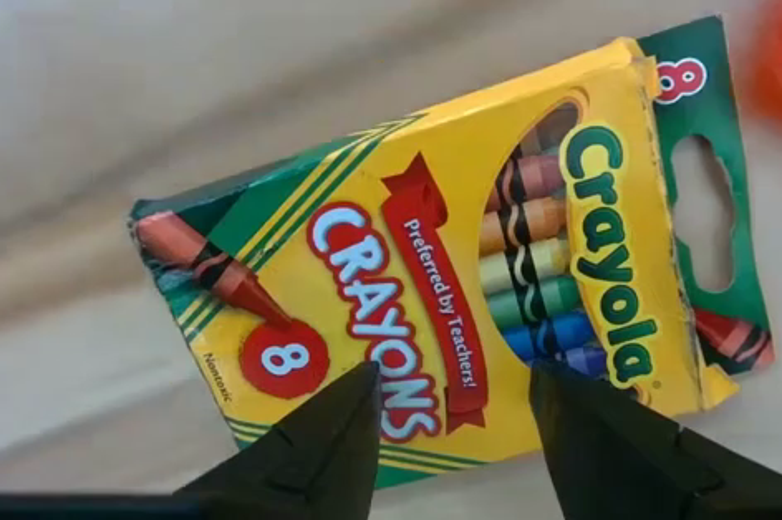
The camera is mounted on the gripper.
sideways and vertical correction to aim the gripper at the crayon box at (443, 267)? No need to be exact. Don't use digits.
left: zero inches; up: one inch
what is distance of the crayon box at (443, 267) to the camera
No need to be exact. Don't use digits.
four inches
